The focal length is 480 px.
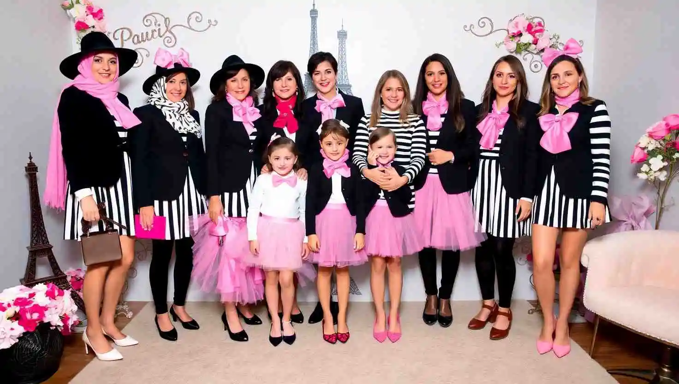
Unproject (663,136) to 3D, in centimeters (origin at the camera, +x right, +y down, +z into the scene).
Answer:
(178, -31, 264)

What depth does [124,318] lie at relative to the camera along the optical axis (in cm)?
339

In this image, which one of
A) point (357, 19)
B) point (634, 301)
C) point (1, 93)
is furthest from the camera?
point (357, 19)

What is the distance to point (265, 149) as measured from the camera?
118 inches

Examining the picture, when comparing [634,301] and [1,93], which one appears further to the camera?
[1,93]

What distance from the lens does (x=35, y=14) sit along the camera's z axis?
3.13m

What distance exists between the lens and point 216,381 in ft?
8.32

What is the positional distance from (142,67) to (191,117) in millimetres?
910

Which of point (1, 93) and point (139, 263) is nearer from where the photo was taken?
point (1, 93)

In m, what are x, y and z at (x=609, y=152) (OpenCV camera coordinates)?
(1.46, -0.22, 2.60)

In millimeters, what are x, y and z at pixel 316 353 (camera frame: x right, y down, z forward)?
(-134, 948, 2811)

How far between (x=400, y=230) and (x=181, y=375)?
57.0 inches

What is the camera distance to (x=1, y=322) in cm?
237

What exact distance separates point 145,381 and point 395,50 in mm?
2684

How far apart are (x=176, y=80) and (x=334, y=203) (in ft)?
3.97

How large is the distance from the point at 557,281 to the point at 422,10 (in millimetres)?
2166

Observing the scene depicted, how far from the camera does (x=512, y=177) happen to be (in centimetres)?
283

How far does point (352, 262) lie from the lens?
109 inches

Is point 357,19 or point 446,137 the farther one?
point 357,19

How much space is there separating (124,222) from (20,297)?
0.62m

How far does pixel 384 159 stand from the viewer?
9.07 ft

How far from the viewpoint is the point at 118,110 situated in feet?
8.91

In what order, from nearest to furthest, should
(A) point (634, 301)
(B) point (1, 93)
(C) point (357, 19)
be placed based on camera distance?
1. (A) point (634, 301)
2. (B) point (1, 93)
3. (C) point (357, 19)
